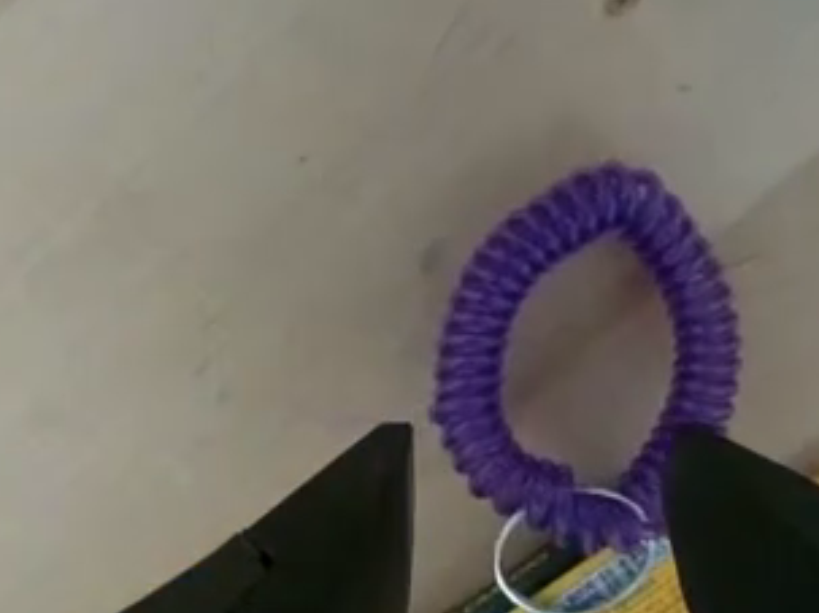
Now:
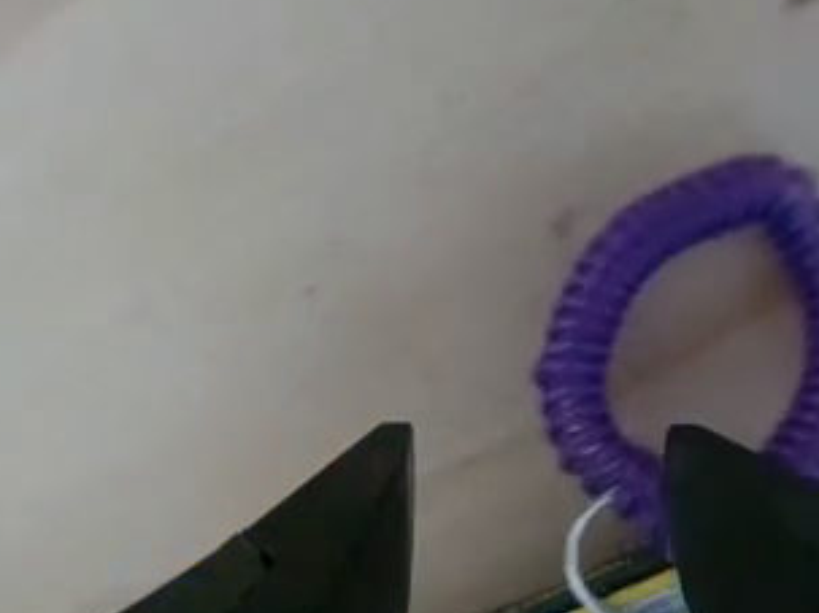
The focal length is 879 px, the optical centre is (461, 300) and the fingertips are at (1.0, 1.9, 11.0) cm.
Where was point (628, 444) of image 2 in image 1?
[533, 460]
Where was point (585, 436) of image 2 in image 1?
[492, 462]
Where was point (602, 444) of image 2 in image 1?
[509, 465]
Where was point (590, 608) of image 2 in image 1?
[522, 606]
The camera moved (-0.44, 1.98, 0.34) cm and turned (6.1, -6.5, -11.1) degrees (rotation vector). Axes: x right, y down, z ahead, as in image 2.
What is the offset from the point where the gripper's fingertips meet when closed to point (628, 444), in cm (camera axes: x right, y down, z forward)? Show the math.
In image 1: (533, 460)
Lens distortion: small
Without the rotation = (533, 460) rotated by (-6.1, 6.5, 11.1) degrees = (594, 583)
Disparity in y = 583 − 444 = 139 px
Pixels from centre = 583 − 300 = 283 px
Depth = (focal length × move down − pixels from centre × move ahead) ÷ disparity = (879 × 1.98 − 283 × 0.34) ÷ 139 = (1740.42 − 96.22) ÷ 139 = 1644.2 ÷ 139 = 11.8 cm
Right of the camera = (x − centre x) × depth ÷ focal length = (628 − 461) × 11.8 ÷ 879 = 2.2 cm
Down from the camera = (y − centre y) × depth ÷ focal length = (444 − 300) × 11.8 ÷ 879 = 1.9 cm
From the fingertips = (right, down, depth) − fingertips = (2.2, 1.9, 11.8) − (1.0, 1.9, 11.0) = (1.2, 0.0, 0.8) cm
Between the fingers? maybe
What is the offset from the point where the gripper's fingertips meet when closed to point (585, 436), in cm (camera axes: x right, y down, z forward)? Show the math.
In image 1: (492, 462)
Lens distortion: small
Without the rotation = (492, 462) rotated by (-6.1, 6.5, 11.1) degrees = (552, 575)
Disparity in y = 575 − 436 = 139 px
Pixels from centre = 575 − 300 = 275 px
Depth = (focal length × move down − pixels from centre × move ahead) ÷ disparity = (879 × 1.98 − 275 × 0.34) ÷ 139 = (1740.42 − 93.5) ÷ 139 = 1646.92 ÷ 139 = 11.8 cm
Right of the camera = (x − centre x) × depth ÷ focal length = (585 − 461) × 11.8 ÷ 879 = 1.7 cm
Down from the camera = (y − centre y) × depth ÷ focal length = (436 − 300) × 11.8 ÷ 879 = 1.8 cm
From the fingertips = (right, down, depth) − fingertips = (1.7, 1.8, 11.8) − (1.0, 1.9, 11.0) = (0.7, -0.1, 0.8) cm
Between the fingers? maybe
